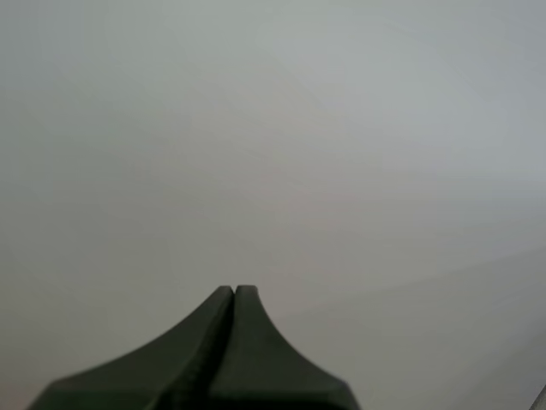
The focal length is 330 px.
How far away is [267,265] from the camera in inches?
14.93

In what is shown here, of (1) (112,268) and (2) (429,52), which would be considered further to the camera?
(1) (112,268)

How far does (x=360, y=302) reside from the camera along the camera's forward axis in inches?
15.32

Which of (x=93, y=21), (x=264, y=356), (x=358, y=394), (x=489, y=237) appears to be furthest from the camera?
(x=358, y=394)

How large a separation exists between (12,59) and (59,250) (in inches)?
8.22

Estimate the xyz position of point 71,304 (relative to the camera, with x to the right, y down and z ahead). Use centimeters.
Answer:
(-24.1, 11.9, 39.4)

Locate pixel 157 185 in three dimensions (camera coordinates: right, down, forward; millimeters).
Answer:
(-126, -21, 363)

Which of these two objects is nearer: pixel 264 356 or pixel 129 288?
pixel 264 356

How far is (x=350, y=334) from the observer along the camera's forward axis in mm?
398

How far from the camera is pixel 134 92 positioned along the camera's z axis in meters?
0.351

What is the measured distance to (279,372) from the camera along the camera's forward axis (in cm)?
5.8

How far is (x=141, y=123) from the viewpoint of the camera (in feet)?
1.166

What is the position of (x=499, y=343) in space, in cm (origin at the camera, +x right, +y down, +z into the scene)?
(27.9, 17.1, 40.2)

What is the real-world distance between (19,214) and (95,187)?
0.309ft

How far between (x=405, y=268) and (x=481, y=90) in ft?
0.692

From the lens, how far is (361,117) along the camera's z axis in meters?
0.355

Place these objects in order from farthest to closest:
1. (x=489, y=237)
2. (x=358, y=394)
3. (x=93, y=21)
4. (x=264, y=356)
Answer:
(x=358, y=394)
(x=489, y=237)
(x=93, y=21)
(x=264, y=356)

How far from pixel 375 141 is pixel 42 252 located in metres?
0.396

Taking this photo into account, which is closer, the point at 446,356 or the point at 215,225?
the point at 215,225

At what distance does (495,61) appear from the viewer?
1.144ft

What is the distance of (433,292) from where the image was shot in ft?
1.273

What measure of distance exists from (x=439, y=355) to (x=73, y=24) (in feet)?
1.834

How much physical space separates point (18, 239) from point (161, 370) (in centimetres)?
41.9
